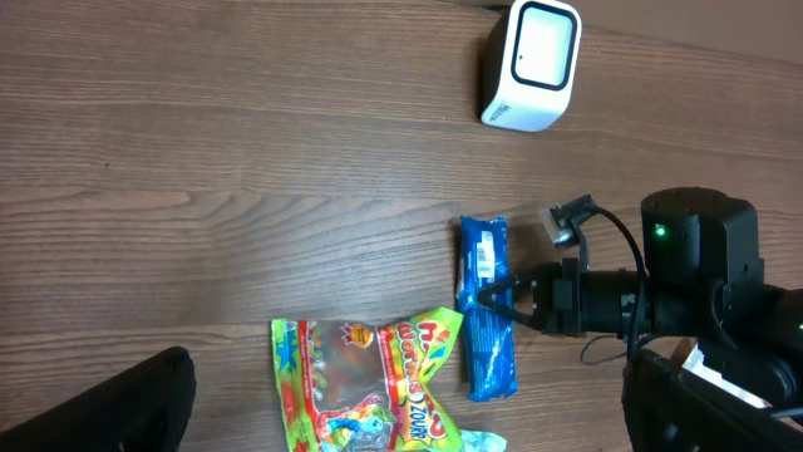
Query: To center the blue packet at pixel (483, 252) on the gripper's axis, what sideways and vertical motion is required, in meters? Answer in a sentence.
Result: The alignment correction needed for the blue packet at pixel (483, 252) in the gripper's frame is 0.083 meters right and 0.139 meters down.
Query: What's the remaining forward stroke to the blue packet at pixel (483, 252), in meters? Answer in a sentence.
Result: The fingertips would come level with the blue packet at pixel (483, 252) after a forward move of 0.299 meters.
